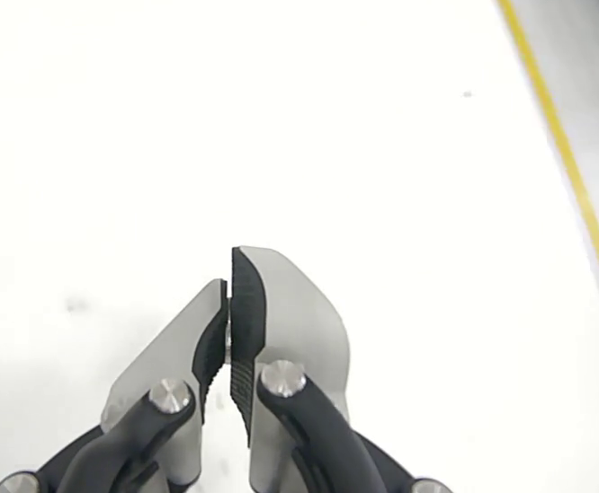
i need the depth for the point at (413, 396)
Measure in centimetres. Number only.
23.8

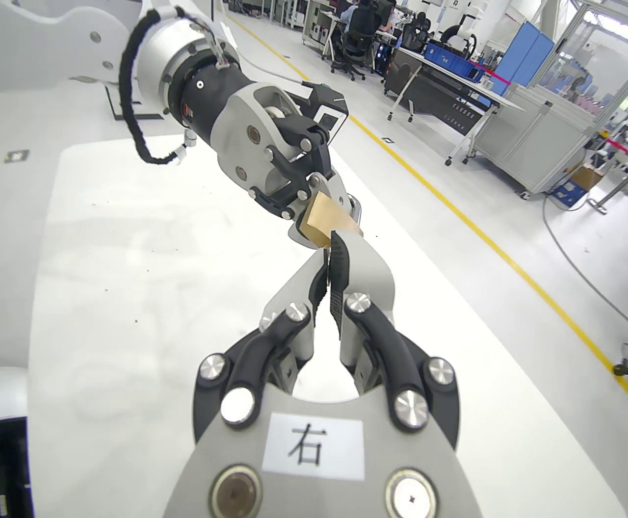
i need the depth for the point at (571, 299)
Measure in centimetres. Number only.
161.4

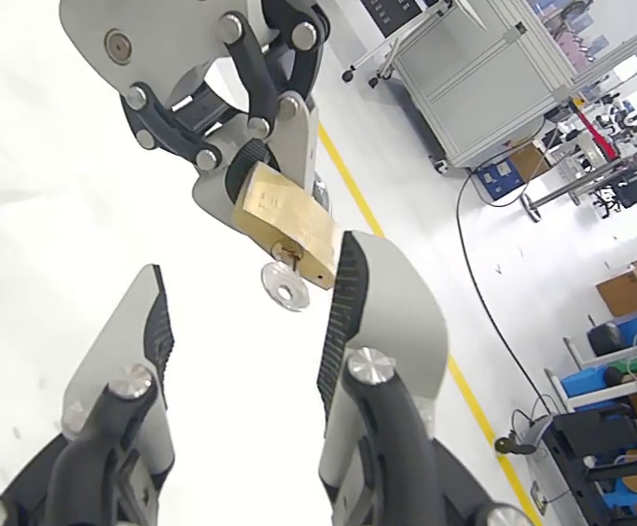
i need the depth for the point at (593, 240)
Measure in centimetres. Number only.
616.1

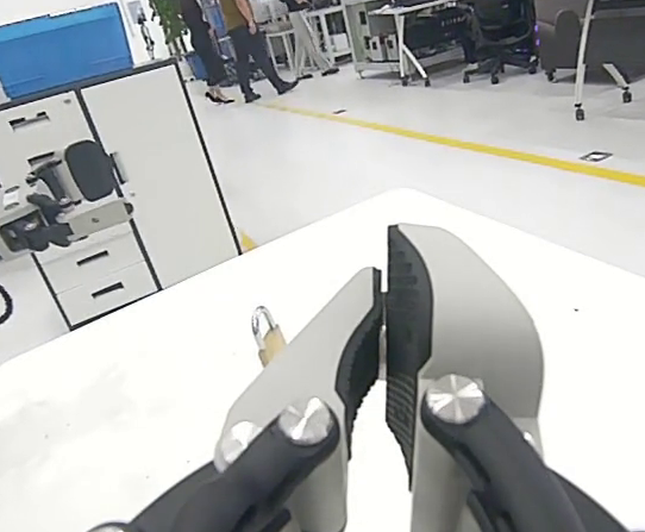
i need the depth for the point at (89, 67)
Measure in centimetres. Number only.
231.6

